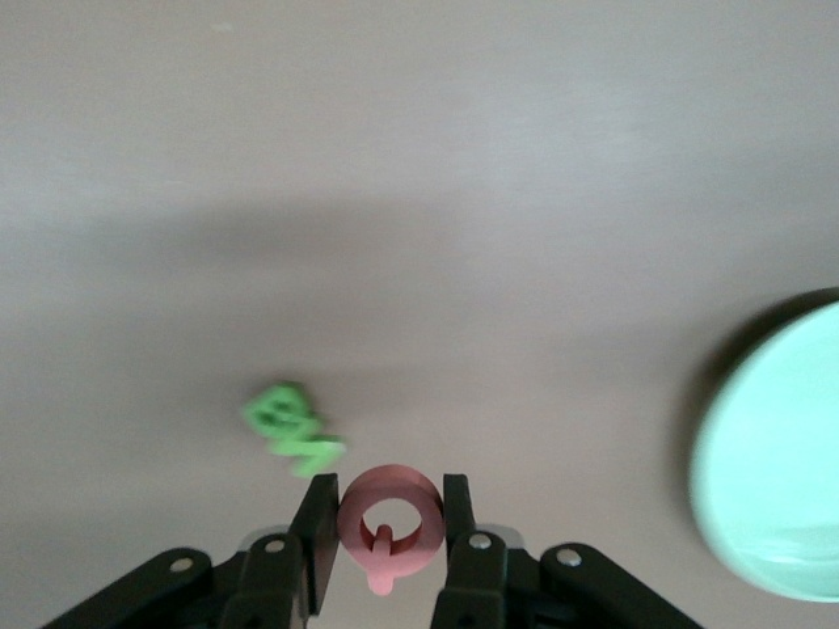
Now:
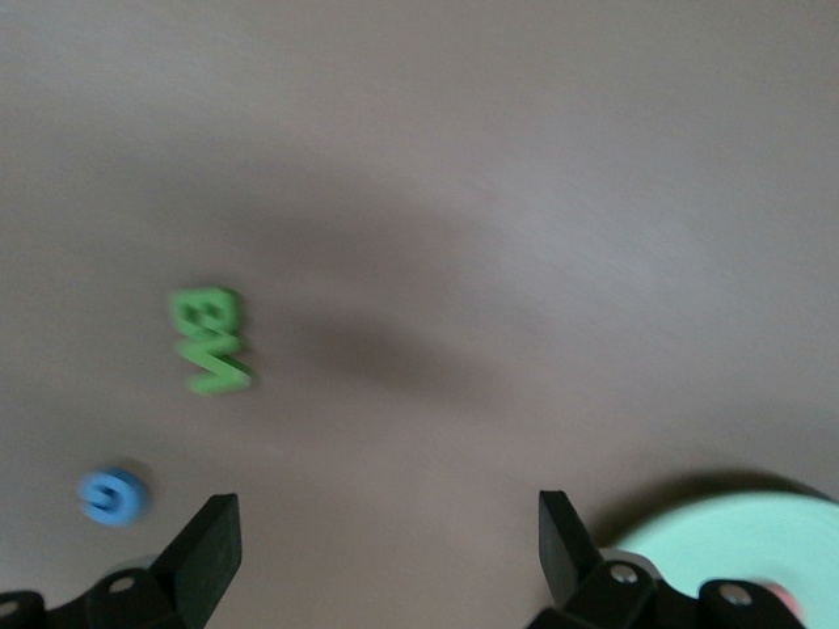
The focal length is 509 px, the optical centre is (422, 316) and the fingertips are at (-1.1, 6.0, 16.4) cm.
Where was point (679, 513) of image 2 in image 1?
[746, 365]
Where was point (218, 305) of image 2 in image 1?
[285, 400]
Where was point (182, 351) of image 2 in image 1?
[275, 450]
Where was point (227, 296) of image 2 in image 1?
[288, 389]
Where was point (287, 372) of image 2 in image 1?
[370, 423]
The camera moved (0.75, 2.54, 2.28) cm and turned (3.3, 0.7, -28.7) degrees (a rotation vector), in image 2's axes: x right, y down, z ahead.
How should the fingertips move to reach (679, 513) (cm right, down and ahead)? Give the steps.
In image 1: (746, 365)
Lens distortion: small
Without the rotation = (746, 365) rotated by (-3.3, -0.7, 28.7) degrees = (672, 543)
Disparity in y = 543 − 513 = 30 px
Pixels from centre = 543 − 316 = 227 px
Depth = (focal length × move down − pixels from centre × move ahead) ÷ disparity = (509 × 2.54 − 227 × 2.28) ÷ 30 = (1292.86 − 517.56) ÷ 30 = 775.3 ÷ 30 = 25.8 cm
Right of the camera = (x − centre x) × depth ÷ focal length = (679 − 422) × 25.8 ÷ 509 = 13.0 cm
Down from the camera = (y − centre y) × depth ÷ focal length = (513 − 316) × 25.8 ÷ 509 = 10.0 cm
From the fingertips = (right, down, depth) − fingertips = (13.0, 10.0, 25.8) − (-1.1, 6.0, 16.4) = (14.1, 4.0, 9.4) cm
Would the fingertips close on that exact spot? no
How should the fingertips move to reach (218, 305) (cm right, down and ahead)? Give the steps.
In image 1: (285, 400)
Lens distortion: small
Without the rotation = (285, 400) rotated by (-3.3, -0.7, 28.7) degrees = (247, 351)
Disparity in y = 351 − 305 = 46 px
Pixels from centre = 351 − 316 = 35 px
Depth = (focal length × move down − pixels from centre × move ahead) ÷ disparity = (509 × 2.54 − 35 × 2.28) ÷ 46 = (1292.86 − 79.8) ÷ 46 = 1213.06 ÷ 46 = 26.4 cm
Right of the camera = (x − centre x) × depth ÷ focal length = (218 − 422) × 26.4 ÷ 509 = -10.6 cm
Down from the camera = (y − centre y) × depth ÷ focal length = (305 − 316) × 26.4 ÷ 509 = -0.6 cm
From the fingertips = (right, down, depth) − fingertips = (-10.6, -0.6, 26.4) − (-1.1, 6.0, 16.4) = (-9.5, -6.6, 10.0) cm
Would the fingertips close on that exact spot? no
